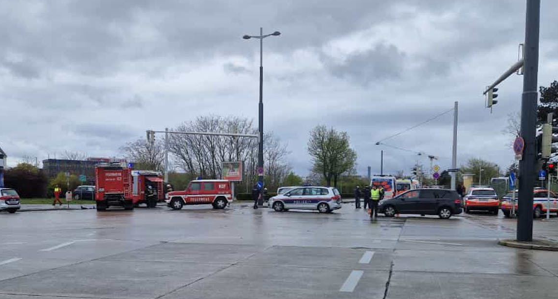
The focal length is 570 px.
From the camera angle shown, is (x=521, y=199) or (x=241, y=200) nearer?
(x=521, y=199)

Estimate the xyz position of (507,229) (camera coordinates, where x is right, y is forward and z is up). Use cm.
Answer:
(834, 2153, -293)

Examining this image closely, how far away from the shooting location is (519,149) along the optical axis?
48.5ft

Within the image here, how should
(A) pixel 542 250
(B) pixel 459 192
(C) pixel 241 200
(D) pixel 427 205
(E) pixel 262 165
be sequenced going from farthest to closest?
(C) pixel 241 200 → (B) pixel 459 192 → (E) pixel 262 165 → (D) pixel 427 205 → (A) pixel 542 250

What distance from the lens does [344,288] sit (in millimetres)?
8460

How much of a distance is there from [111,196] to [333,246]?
23.4 metres

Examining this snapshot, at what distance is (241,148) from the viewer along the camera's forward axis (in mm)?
67537

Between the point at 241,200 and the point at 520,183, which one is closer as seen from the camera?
the point at 520,183

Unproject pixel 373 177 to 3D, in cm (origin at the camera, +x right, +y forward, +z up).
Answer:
(758, 4668, -228)

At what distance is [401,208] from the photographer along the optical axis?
2816 centimetres

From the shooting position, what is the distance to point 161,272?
974 centimetres

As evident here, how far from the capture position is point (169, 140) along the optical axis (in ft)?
222

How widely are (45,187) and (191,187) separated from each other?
3244 cm

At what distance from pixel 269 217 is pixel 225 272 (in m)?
17.0

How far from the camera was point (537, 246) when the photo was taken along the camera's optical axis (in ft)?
46.5

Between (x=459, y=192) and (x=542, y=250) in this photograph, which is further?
(x=459, y=192)

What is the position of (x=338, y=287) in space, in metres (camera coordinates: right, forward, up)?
(0.88, 8.58, -2.05)

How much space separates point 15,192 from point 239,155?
37.0 meters

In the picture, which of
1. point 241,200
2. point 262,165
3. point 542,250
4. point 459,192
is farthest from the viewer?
point 241,200

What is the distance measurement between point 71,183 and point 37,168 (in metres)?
5.18

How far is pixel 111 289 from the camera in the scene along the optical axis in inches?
325

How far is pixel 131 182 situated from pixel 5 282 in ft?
88.5

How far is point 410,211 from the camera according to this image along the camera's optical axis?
92.4 feet
